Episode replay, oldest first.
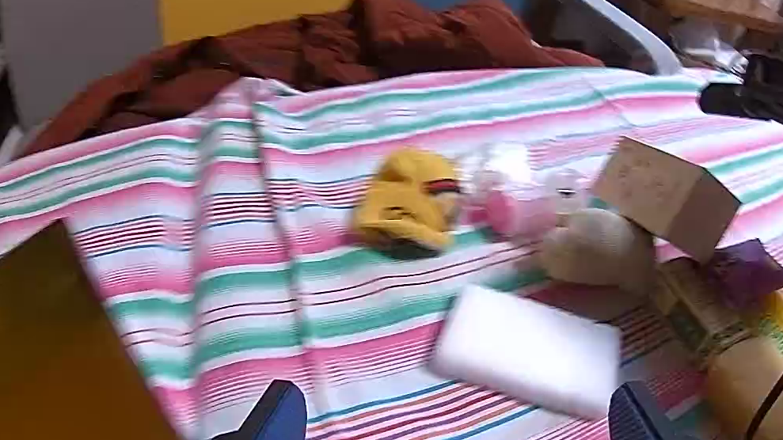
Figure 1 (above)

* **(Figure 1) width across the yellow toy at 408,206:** 58 millimetres
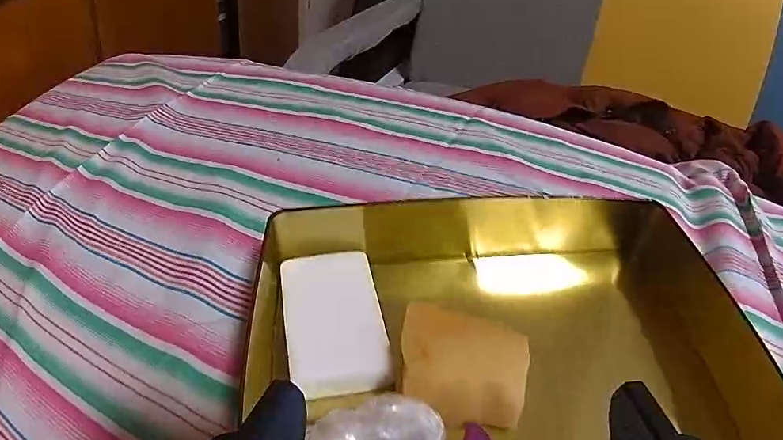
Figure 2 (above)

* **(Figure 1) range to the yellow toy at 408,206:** 296 millimetres
